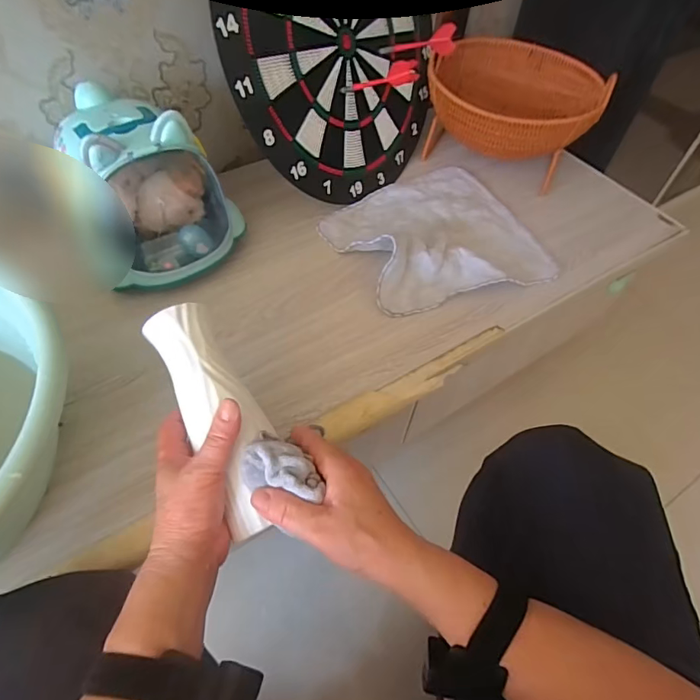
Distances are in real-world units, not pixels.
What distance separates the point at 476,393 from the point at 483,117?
399 millimetres

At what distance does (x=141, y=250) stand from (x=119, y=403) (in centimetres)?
18.1

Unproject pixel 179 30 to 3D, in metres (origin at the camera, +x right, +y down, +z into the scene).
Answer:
(-0.219, -0.411, 0.598)

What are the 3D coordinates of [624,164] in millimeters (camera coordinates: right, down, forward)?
(632, -427, 1068)

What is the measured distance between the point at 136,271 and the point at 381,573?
1.421 ft

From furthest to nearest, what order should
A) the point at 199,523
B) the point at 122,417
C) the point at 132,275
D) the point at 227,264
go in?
the point at 227,264, the point at 132,275, the point at 122,417, the point at 199,523

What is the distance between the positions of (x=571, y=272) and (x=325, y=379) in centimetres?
38.0

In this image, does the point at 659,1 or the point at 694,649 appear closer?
the point at 694,649

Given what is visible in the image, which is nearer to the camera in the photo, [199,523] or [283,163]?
[199,523]

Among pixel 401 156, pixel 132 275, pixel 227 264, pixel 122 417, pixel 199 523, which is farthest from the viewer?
pixel 401 156

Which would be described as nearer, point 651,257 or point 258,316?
point 258,316

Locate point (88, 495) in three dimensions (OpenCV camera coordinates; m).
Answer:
(-0.248, 0.138, 0.441)

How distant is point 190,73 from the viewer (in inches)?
25.28

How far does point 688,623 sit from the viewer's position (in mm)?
369

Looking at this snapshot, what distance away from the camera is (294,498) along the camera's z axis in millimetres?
337

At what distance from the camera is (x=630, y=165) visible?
106.1 cm

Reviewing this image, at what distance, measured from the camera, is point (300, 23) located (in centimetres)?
56.5

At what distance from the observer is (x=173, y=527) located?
32.7 centimetres

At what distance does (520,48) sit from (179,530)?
2.911 ft

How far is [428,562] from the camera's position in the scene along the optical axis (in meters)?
0.309

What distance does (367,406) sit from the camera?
495mm

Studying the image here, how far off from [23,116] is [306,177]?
1.158ft

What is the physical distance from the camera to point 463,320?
23.18 inches
